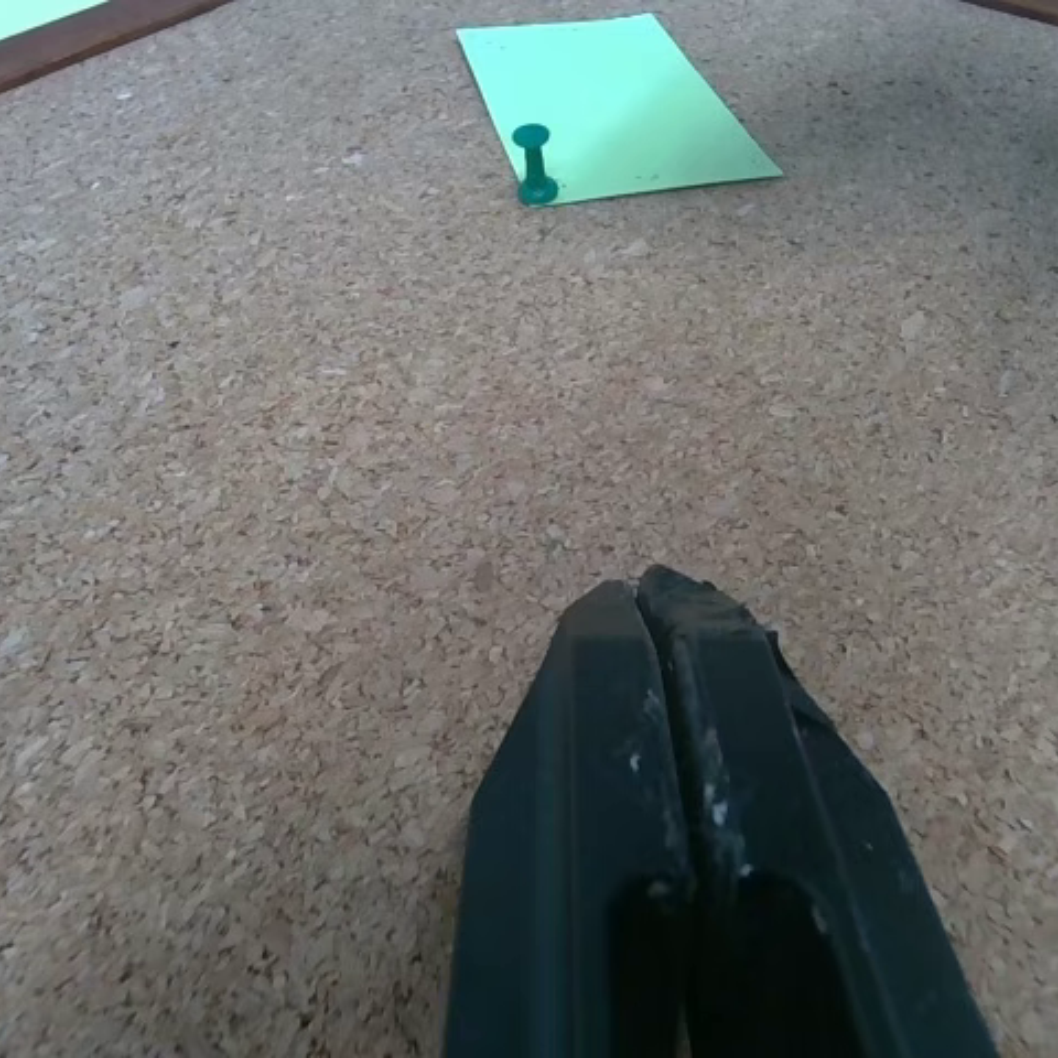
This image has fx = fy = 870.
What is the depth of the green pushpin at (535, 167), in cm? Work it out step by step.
True size ≈ 1.4 cm
Edge pixels: (530, 124), (539, 202)
Size in the image = √((539 - 530)² + (202 - 124)²) = 79 px
Distance from the camera = focal length × true size / size in the image = 870 × 1.4 / 79 = 15.4 cm
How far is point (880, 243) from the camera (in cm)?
15.8
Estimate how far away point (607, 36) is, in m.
0.209
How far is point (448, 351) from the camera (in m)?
0.136
